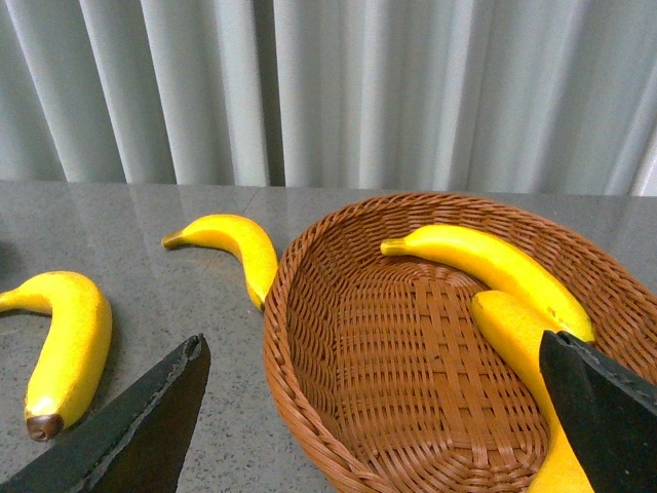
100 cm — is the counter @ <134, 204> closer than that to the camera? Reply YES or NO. YES.
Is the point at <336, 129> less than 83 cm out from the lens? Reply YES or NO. YES.
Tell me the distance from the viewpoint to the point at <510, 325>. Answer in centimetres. 28.3 cm.
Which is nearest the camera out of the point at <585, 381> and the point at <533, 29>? The point at <585, 381>.
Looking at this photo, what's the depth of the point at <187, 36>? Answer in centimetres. 55.4 cm.
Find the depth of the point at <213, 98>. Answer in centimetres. 61.2 cm.
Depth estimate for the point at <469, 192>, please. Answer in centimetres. 64.0 cm.
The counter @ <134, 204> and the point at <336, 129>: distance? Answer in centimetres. 30.9 cm.
